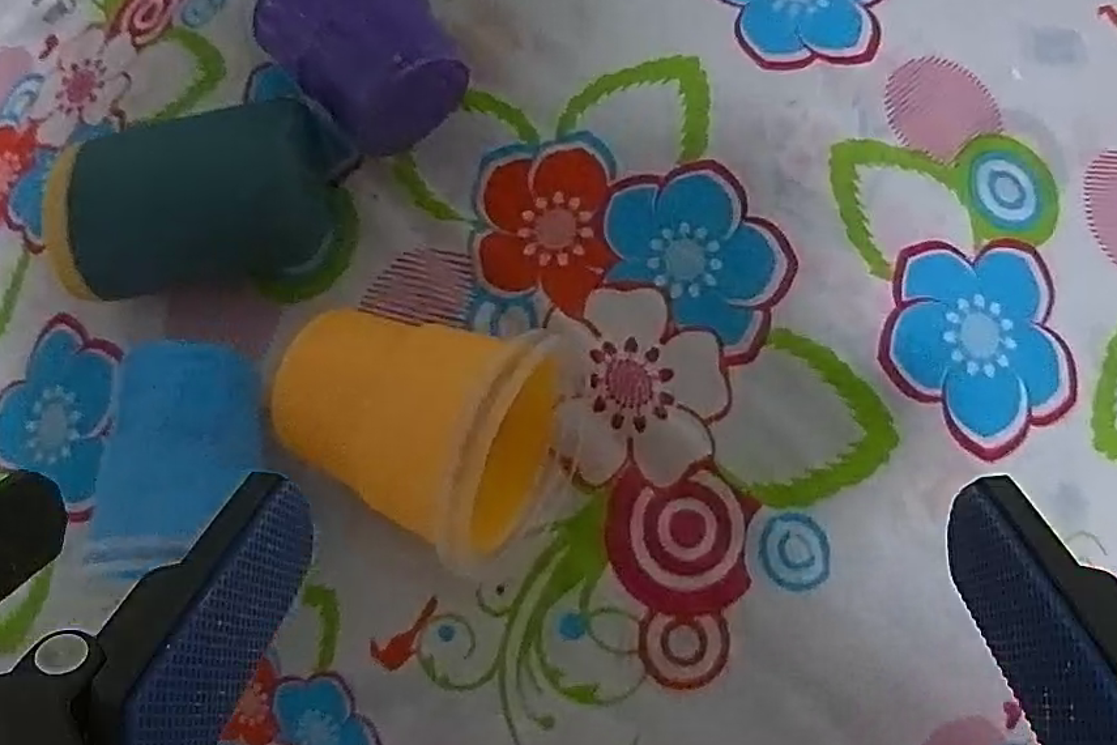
Prompt: how wide would u say the orange cup is
Give it in cm.
Response: about 5.8 cm

